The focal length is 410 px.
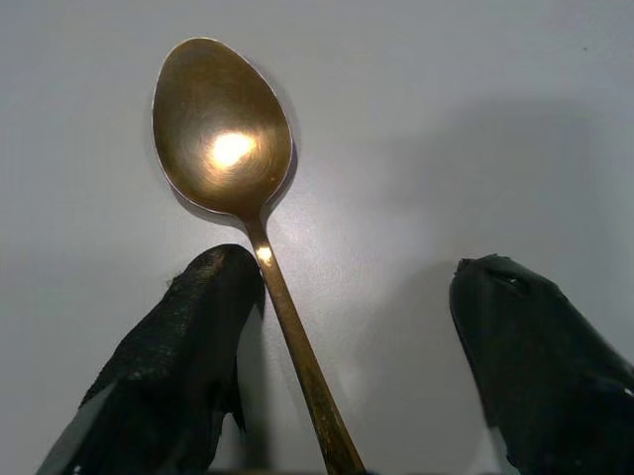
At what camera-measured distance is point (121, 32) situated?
0.443 feet

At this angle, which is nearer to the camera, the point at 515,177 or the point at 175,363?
the point at 175,363

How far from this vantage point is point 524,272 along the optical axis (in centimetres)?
8.0

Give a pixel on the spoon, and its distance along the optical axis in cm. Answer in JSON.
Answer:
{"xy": [234, 178], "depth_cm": 11.0}

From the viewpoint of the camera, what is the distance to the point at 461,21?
0.13m

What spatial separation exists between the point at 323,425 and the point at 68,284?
0.270ft

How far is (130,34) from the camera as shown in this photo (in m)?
0.14

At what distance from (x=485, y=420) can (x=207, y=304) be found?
7.3cm

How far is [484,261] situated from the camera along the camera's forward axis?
8.6 cm

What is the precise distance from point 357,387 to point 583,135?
100mm

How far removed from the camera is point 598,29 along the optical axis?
12.8cm

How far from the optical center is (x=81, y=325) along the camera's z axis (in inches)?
4.42

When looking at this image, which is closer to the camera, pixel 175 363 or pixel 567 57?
pixel 175 363

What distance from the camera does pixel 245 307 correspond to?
0.299 ft

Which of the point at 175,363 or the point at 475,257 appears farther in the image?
the point at 475,257

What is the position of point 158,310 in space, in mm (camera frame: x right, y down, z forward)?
(-29, 13, 72)

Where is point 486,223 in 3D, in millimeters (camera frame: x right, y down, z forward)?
(48, -4, 115)
